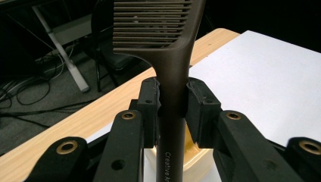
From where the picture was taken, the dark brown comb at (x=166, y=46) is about ten centimetres away.
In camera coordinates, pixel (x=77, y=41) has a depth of one hundred sixty-nine centimetres.
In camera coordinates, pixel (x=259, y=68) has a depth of thirty-nine centimetres.
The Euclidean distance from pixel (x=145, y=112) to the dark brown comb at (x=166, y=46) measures four centimetres.
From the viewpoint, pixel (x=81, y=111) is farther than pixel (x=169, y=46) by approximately twenty-nine centimetres.
